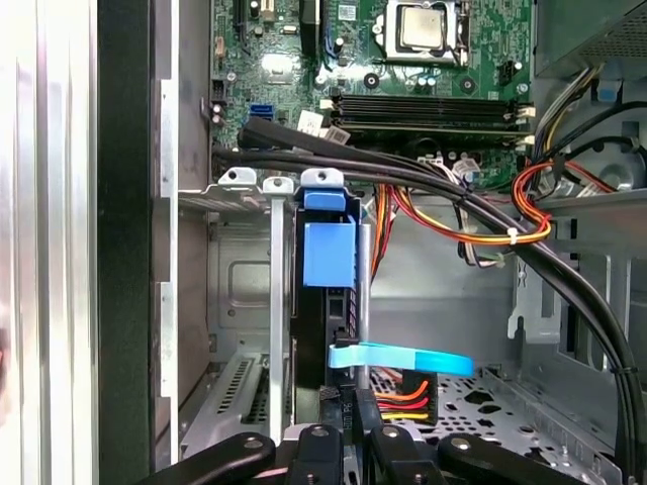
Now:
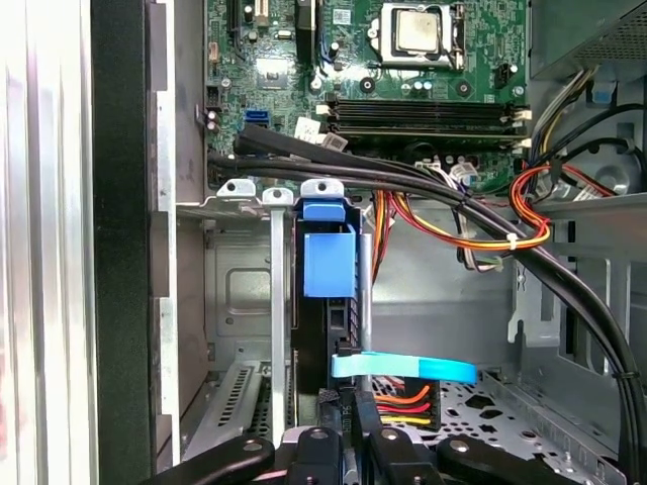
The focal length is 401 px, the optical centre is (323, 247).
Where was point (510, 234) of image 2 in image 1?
[510, 229]
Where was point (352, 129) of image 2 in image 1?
[355, 124]
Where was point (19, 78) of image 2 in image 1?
[29, 70]
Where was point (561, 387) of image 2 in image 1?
[560, 384]
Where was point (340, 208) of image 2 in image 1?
[340, 197]
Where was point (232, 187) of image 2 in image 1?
[233, 175]
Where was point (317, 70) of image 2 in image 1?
[322, 65]
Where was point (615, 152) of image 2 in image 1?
[619, 150]
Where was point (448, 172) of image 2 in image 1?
[450, 168]
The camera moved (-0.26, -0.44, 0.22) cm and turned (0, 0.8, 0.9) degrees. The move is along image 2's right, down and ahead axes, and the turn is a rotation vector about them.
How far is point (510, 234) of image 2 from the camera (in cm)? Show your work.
Same point in image 1: (510, 229)
Lens distortion: small
Corrected for the turn = (510, 229) rotated by (0, -0.8, -0.9) degrees = (503, 226)
Disparity in y = 226 − 234 = -8 px, too small to triangulate
Depth ≈ 22.5 cm
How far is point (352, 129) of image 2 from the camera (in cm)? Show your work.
Same point in image 1: (355, 124)
Lens distortion: small
Corrected for the turn = (355, 124) rotated by (0, -0.8, -0.9) degrees = (347, 124)
Disparity in x = 347 − 352 = -5 px, too small to triangulate
Depth ≈ 28.4 cm
